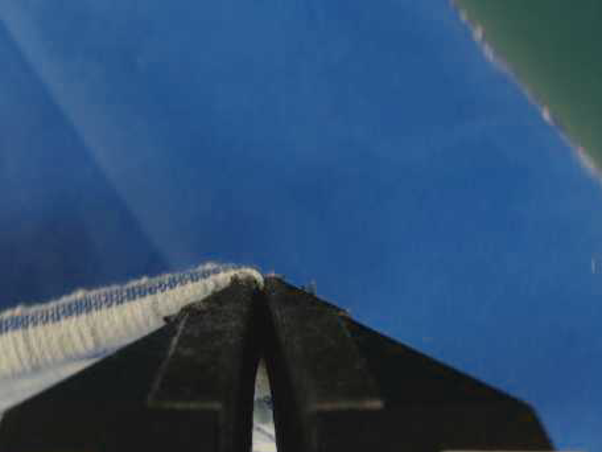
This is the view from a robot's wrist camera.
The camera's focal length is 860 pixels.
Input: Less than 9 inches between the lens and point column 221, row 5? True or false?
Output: false
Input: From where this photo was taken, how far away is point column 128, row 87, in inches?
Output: ~14.5 inches
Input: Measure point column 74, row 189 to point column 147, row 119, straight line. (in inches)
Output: ~1.7 inches
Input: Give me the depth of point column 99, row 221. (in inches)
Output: ~13.5 inches
